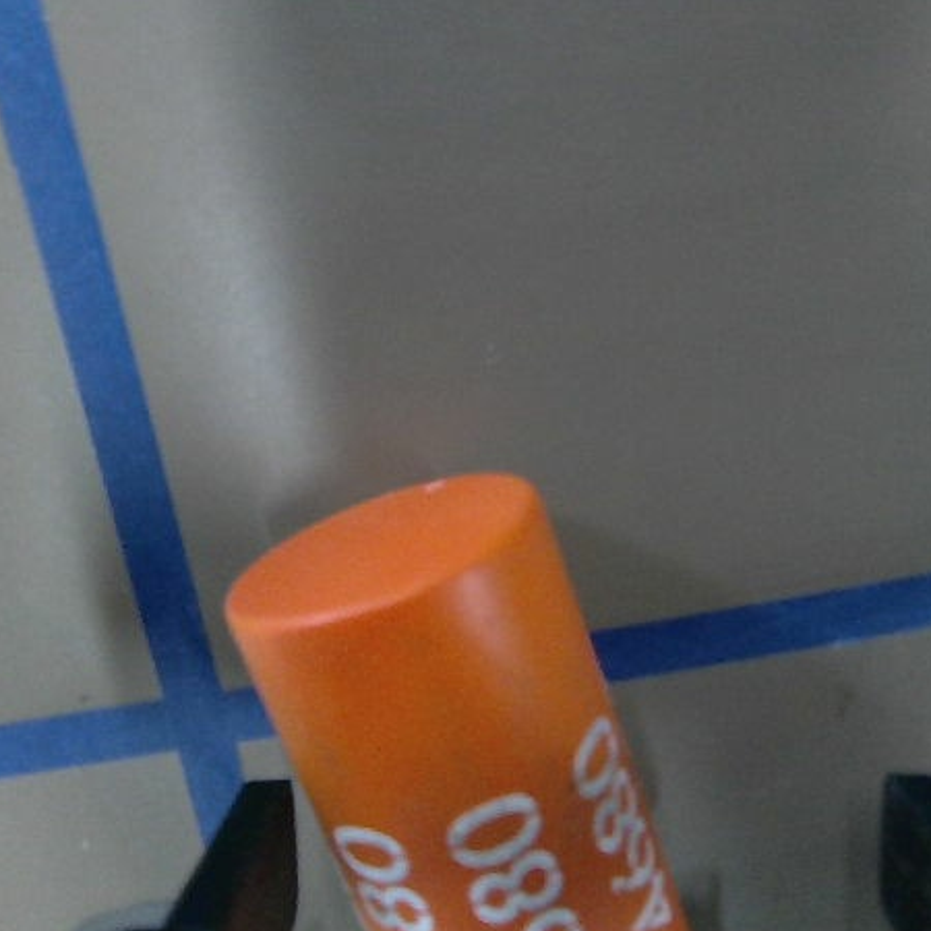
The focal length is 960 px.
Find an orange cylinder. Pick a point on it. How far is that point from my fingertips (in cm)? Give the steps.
Where the fingertips would meet: pixel (592, 788), depth ≈ 16.0 cm
Orange cylinder: pixel (414, 642), depth ≈ 11.4 cm
Forward = object depth − fingertip depth = 11.4 − 16.0 = -4.6 cm
Right of the fingertips ≈ -2.5 cm
Down from the fingertips ≈ -3.4 cm
Straight-line distance = √(forward² + right² + down²) = √((-4.6)² + (-2.5)² + (-3.4)²) = 6.2 cm
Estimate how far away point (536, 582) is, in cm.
12.4
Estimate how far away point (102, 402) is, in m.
0.150
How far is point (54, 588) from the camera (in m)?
0.157
